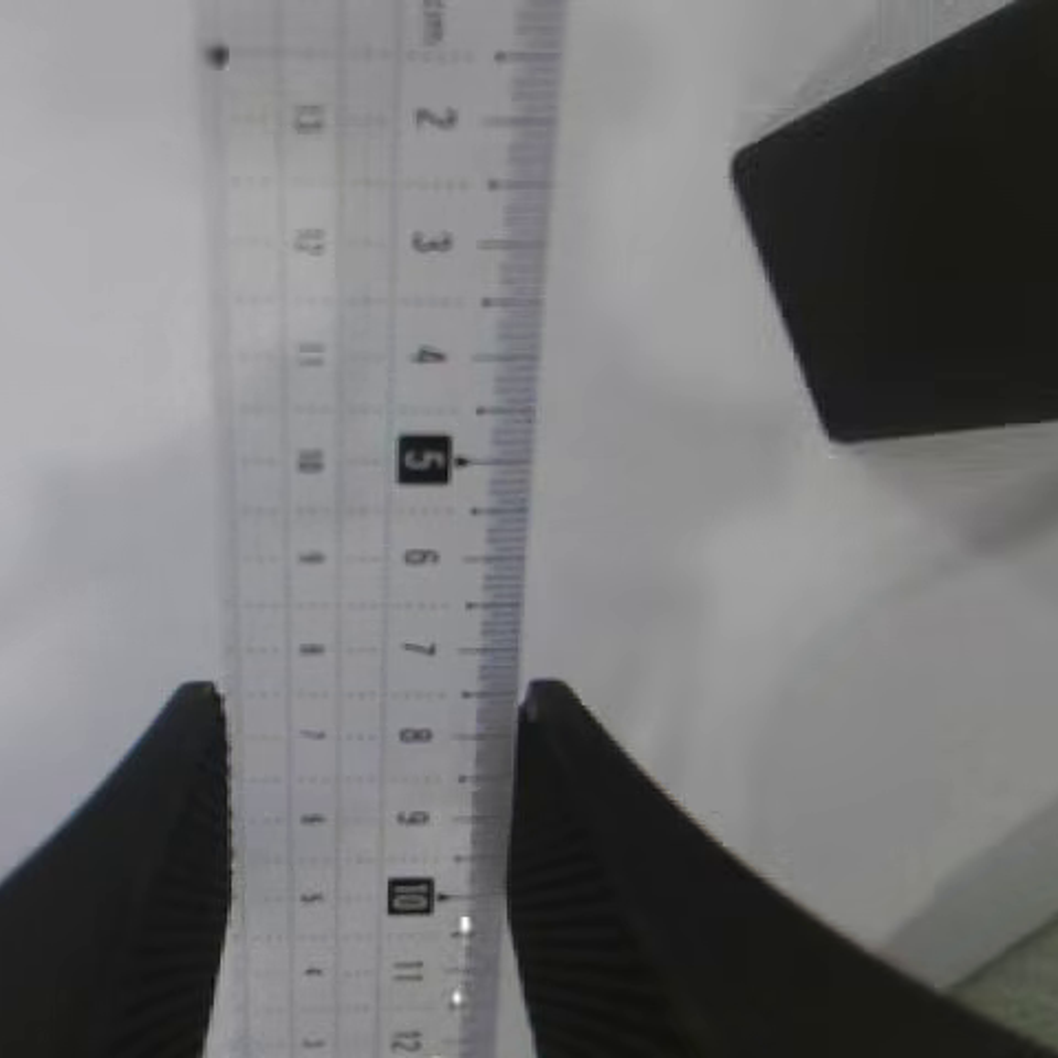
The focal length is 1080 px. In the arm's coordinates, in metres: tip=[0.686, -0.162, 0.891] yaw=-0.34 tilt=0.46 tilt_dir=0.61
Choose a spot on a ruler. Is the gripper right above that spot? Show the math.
Ruler: at (382, 126)
Spot straight below the gripper: (216, 587)
Error right in the image: about -0.003 m
Error up in the image: about 0.060 m
Image right, in the arm's axes = (cos(yaw), sin(yaw)) = (cos(-0.34), sin(-0.34)) = (0.943, -0.333)
Image up, in the arm's axes = (-sin(yaw), cos(yaw)) = (0.333, 0.943)
Move = error right * image right + error up * image up = -0.003 * (0.943, -0.333) + 0.060 * (0.333, 0.943) = (0.017, 0.058) m
Goal = tip + move = (0.686, -0.162) + (0.017, 0.058) = (0.703, -0.104) m
Distance to move = sqrt(0.017^2 + 0.058^2) = 0.060 m
Lined up (within 0.02 m)? 0.060 >= 0.02, so no
